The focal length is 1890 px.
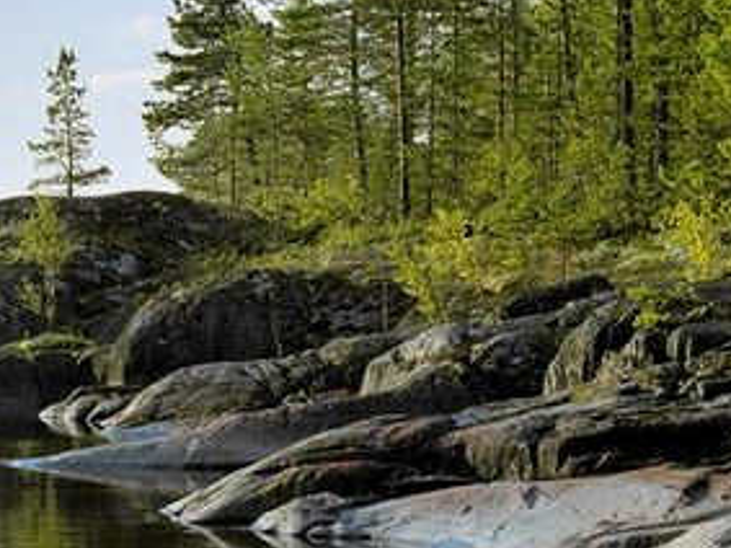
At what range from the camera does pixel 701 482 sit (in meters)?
23.6

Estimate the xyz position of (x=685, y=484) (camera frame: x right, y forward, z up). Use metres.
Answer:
(3.92, 23.66, -2.60)

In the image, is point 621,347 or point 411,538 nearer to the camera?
point 411,538

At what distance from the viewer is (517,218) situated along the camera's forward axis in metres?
46.9

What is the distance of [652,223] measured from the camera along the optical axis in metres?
47.0

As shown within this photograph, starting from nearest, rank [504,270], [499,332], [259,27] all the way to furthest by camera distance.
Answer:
[499,332], [504,270], [259,27]

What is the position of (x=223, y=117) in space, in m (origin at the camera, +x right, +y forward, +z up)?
(-5.88, 78.48, 6.45)

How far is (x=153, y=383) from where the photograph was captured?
48.1 m

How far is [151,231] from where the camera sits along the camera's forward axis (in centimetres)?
6935

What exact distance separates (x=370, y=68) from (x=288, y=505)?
49.8 m

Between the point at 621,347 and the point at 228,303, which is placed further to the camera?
the point at 228,303

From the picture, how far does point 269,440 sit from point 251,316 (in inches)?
709

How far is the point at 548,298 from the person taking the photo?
4125 centimetres

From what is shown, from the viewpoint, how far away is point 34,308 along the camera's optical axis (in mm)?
60935

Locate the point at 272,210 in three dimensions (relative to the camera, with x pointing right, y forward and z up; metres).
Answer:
(-3.04, 62.02, 2.07)

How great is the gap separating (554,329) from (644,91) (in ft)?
47.8

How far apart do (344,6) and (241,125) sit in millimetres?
7875

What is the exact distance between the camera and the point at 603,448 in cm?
2593

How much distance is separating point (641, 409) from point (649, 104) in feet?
79.4

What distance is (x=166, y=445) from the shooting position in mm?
36899

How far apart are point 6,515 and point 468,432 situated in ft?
24.8

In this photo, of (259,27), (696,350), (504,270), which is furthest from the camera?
(259,27)

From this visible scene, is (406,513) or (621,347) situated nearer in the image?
(406,513)
